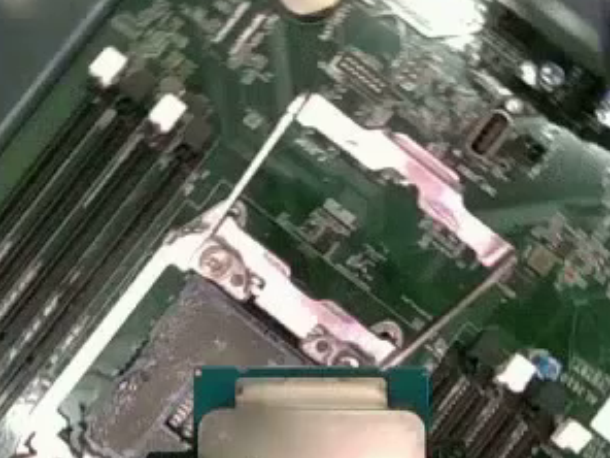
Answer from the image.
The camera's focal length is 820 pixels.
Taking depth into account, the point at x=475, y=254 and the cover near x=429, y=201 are 20 mm apart.
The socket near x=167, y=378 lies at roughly 232 mm from the camera.
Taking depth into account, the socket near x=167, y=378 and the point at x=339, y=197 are 70 mm apart.
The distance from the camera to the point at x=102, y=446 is 233 mm.
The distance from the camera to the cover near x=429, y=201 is 237 mm.
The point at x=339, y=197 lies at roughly 236 mm from the camera.
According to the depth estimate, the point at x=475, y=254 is 238 mm from the camera.
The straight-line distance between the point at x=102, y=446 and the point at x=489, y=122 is 143 mm.
